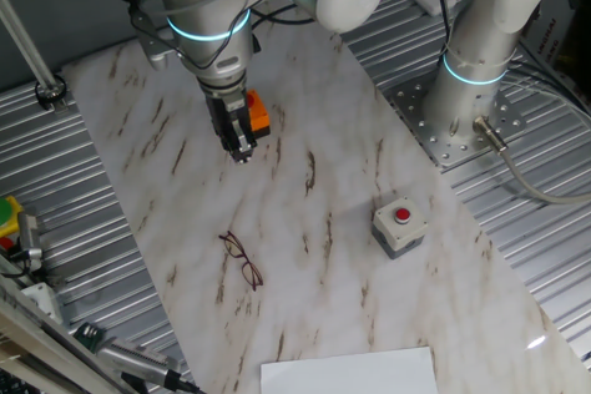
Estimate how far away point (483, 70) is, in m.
1.056
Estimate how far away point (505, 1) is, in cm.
89.8
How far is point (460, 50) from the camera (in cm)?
104.1
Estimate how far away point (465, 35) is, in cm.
101.1
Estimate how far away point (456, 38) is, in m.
1.033
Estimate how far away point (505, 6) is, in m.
0.908
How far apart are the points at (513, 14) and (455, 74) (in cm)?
17.7
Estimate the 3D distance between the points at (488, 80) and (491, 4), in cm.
18.7
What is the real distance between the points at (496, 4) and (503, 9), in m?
0.013
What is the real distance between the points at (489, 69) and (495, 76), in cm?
3.7
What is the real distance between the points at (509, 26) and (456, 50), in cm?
11.0
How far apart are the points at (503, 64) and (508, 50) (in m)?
0.036
